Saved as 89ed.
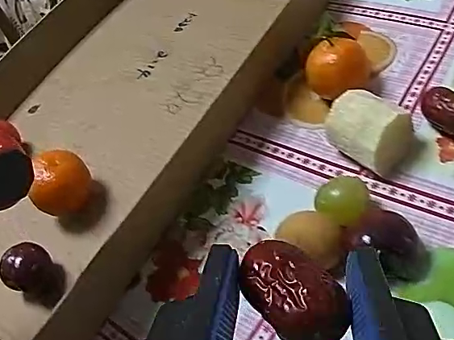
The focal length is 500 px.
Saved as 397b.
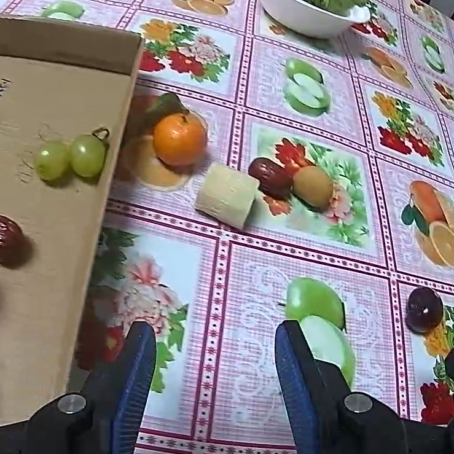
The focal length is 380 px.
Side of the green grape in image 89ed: right.
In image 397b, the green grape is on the left.
